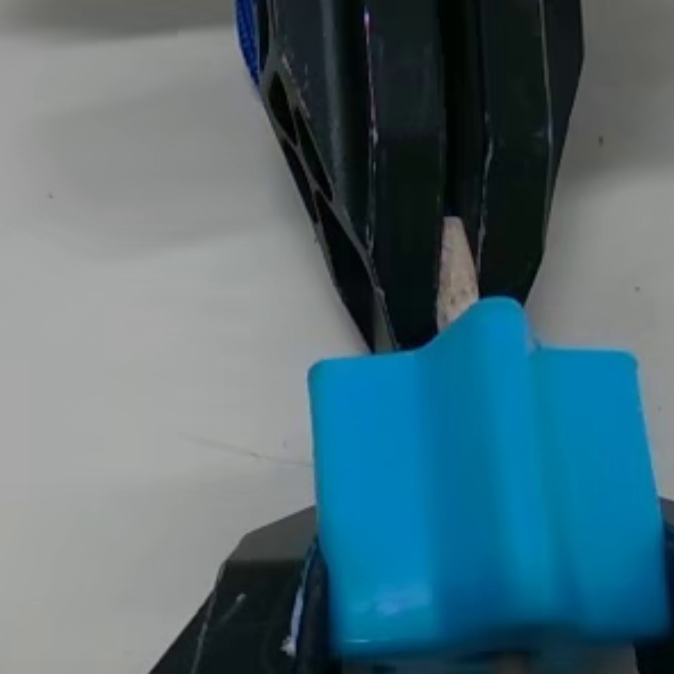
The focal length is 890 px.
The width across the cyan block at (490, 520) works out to 30 millimetres.
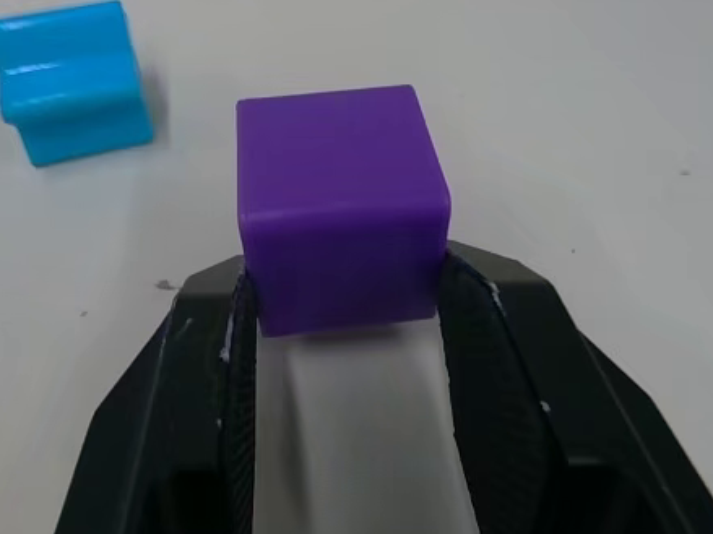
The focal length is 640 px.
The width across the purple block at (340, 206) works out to 29 millimetres.
